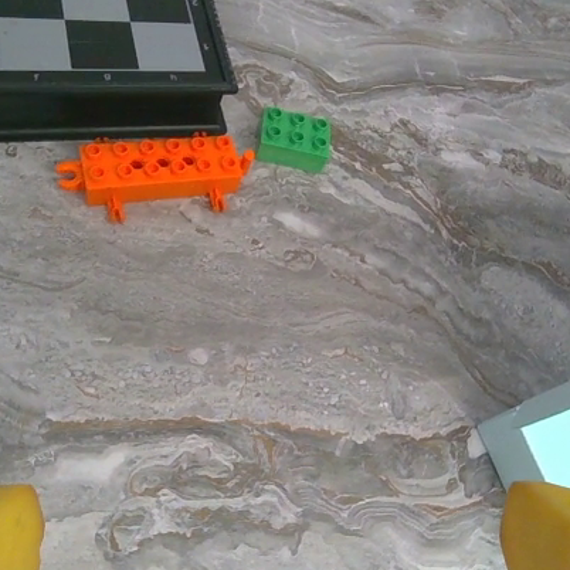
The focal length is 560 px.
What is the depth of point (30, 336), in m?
0.300
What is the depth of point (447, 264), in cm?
38.8
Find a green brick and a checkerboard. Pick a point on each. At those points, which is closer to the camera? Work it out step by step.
Green brick: at (297, 136), depth ≈ 37.6 cm
Checkerboard: at (16, 24), depth ≈ 32.8 cm
Compare the depths: 32.8 < 37.6
Closer: checkerboard
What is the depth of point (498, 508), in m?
0.326
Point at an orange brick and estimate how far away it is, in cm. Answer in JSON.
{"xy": [163, 169], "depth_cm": 34.1}
